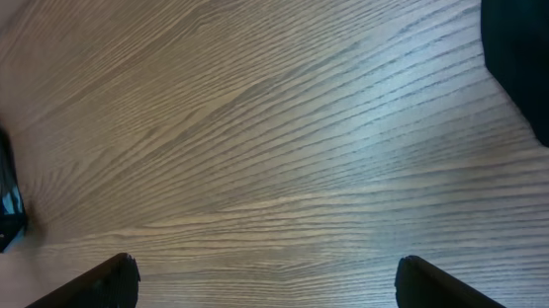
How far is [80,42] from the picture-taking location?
1.447 feet

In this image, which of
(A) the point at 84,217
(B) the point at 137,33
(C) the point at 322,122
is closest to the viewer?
(C) the point at 322,122

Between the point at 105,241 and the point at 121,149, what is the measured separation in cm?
16.2

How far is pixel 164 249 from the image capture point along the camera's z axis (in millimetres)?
435

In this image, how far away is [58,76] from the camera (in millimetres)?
477

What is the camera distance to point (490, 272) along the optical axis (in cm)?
26.2

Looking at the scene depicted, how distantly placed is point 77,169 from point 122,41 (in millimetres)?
224

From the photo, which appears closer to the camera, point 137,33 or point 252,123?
point 252,123

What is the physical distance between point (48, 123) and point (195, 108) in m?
0.311

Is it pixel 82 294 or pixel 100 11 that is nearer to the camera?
pixel 82 294

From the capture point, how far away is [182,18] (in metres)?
0.355

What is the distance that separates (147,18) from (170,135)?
0.468 feet

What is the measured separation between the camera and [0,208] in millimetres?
574

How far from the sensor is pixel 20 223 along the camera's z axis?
54.7 centimetres

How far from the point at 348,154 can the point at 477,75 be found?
0.117 meters

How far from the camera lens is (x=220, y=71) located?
1.133 ft

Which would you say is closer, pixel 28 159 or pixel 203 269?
pixel 203 269

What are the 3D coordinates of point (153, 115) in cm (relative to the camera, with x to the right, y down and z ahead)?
(-15.2, -4.9, 40.0)

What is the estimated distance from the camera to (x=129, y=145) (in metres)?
0.431

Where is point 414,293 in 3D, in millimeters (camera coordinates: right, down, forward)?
(37, 37, 85)

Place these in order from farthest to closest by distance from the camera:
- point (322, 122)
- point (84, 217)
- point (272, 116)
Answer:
point (84, 217) → point (272, 116) → point (322, 122)

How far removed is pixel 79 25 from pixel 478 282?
0.551 meters

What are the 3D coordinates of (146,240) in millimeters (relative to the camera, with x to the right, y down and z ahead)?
(-181, 123, 449)
